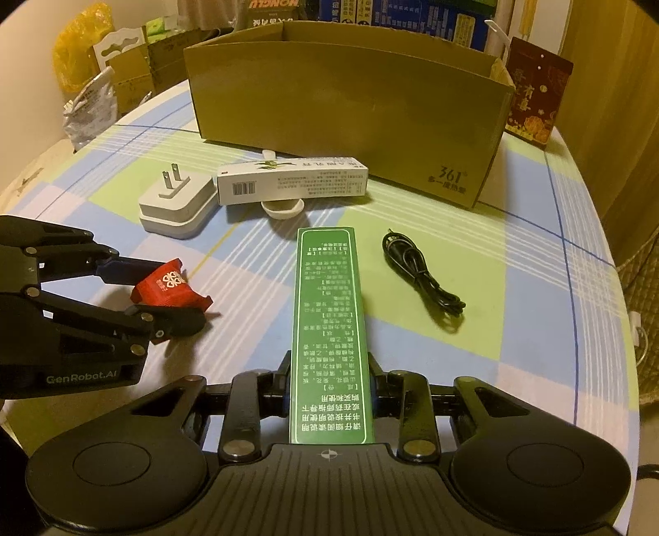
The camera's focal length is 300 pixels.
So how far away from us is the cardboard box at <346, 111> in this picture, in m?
0.250 m.
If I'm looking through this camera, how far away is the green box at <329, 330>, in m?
0.115 m.
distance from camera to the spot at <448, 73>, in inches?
7.3 in.
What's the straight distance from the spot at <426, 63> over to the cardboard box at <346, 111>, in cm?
8.9 cm.
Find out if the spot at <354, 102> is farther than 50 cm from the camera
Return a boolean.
False
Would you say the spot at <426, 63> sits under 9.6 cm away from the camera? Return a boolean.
False
